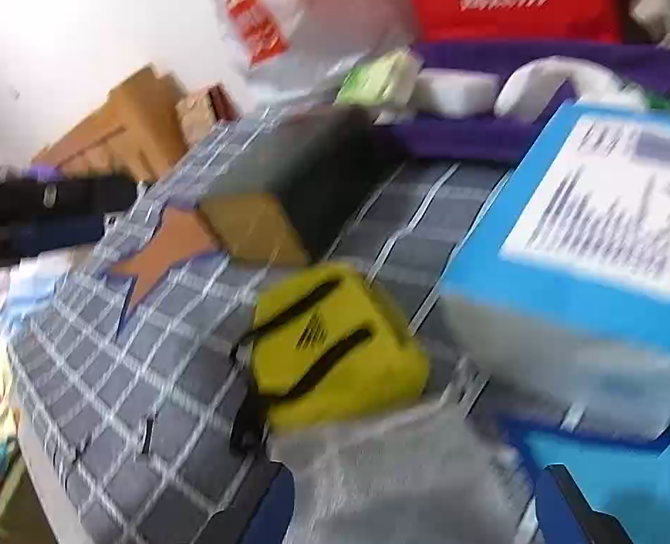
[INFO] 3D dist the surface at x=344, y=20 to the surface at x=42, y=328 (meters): 0.481
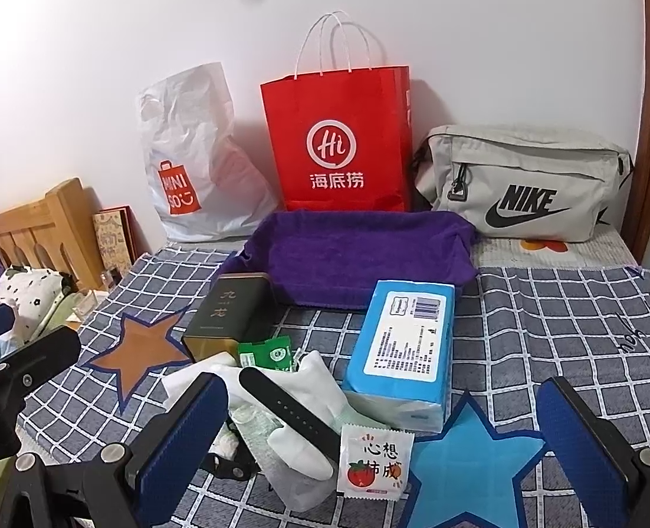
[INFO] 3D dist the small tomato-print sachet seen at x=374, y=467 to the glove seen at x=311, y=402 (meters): 0.074
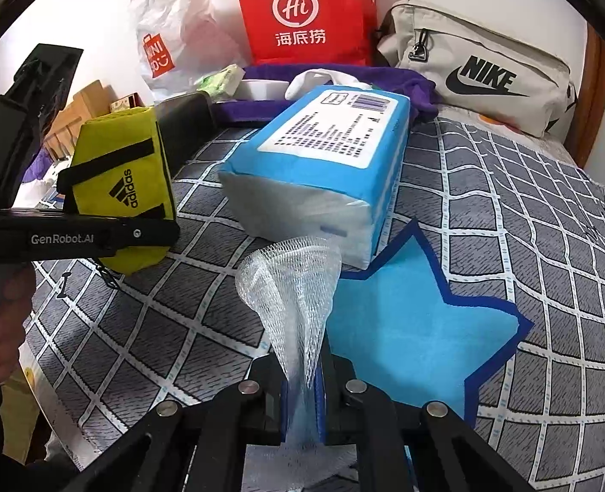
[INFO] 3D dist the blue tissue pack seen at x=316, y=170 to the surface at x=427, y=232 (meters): 0.092
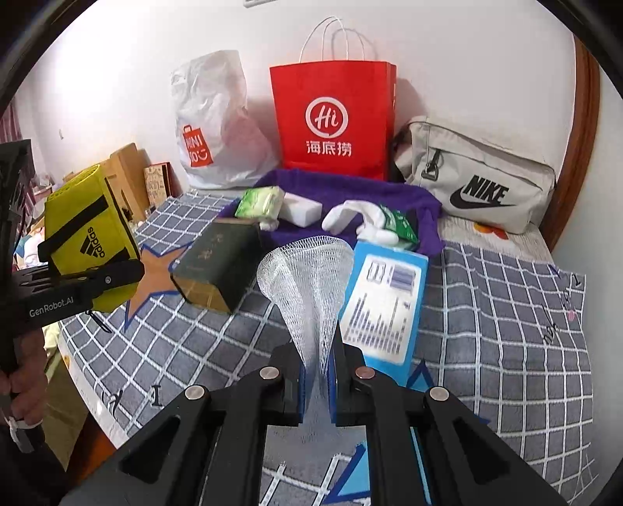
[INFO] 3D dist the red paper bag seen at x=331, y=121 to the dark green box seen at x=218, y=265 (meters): 0.336
